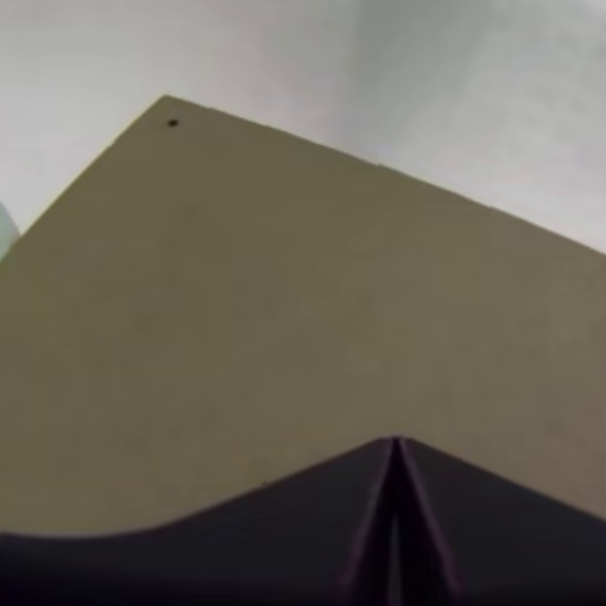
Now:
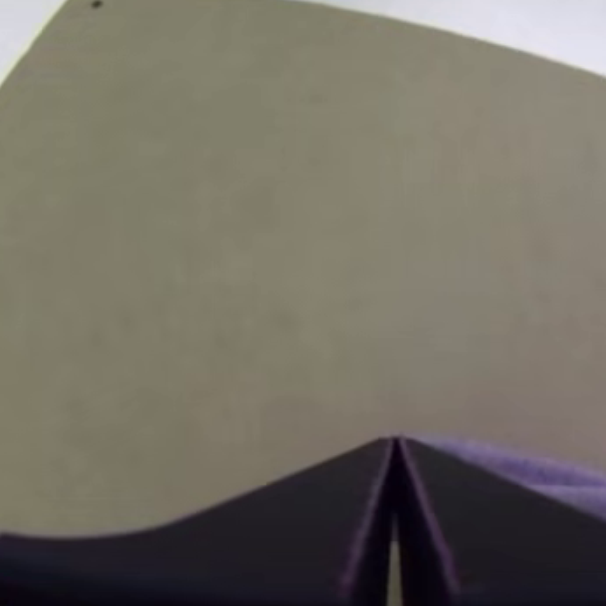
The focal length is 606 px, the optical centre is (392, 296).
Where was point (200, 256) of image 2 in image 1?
[238, 379]
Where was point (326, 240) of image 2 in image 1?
[355, 385]
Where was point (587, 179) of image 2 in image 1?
[597, 358]
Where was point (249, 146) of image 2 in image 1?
[296, 287]
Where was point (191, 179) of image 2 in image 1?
[239, 308]
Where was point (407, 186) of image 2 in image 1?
[433, 346]
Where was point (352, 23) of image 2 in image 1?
[402, 188]
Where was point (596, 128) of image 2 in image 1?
out of view
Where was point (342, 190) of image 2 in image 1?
[374, 341]
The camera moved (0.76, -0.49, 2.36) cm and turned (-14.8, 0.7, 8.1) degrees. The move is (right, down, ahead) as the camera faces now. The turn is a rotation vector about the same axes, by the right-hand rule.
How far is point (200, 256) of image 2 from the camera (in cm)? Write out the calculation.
Same point in image 1: (238, 379)
Lens distortion: too large to triangulate
Depth ≈ 23.0 cm
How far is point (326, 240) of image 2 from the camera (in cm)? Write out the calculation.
Same point in image 1: (355, 385)
Lens distortion: small
Corrected for the turn = (355, 385) rotated by (14.8, -0.7, -8.1) degrees = (350, 233)
Parallax in x = 350 - 326 = 24 px
Pixels from centre = 350 - 392 = -42 px
Depth = (focal length · move right - pixels from centre · move ahead) / parallax = (606 · 0.76 - (-42) · 2.36) / 24 = (460.56 - (-99.12)) / 24 = 559.68 / 24 = 23.3 cm
